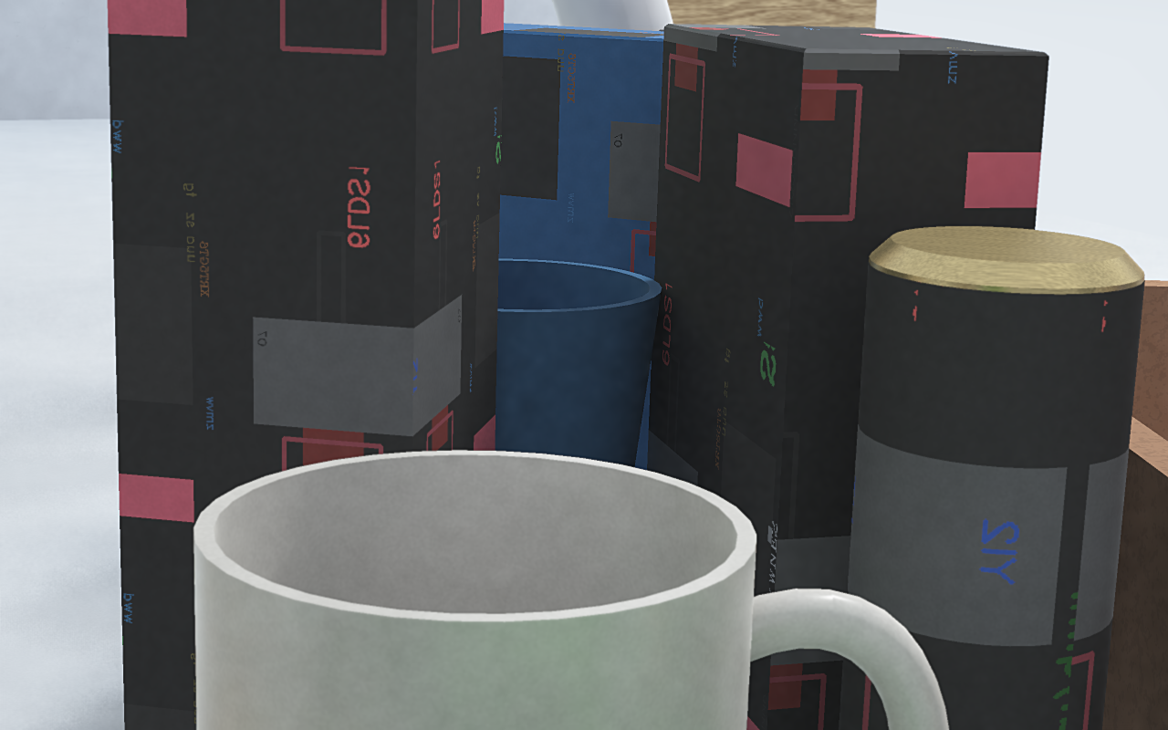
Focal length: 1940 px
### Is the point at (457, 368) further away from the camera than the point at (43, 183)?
No.

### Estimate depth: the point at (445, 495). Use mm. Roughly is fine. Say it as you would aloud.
Three hundred forty-eight millimetres.

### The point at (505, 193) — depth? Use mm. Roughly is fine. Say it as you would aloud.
Five hundred seventy-six millimetres.

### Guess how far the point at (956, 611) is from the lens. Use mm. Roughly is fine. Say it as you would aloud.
Three hundred seventy millimetres.

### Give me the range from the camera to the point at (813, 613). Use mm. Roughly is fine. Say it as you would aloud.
Three hundred fourteen millimetres.

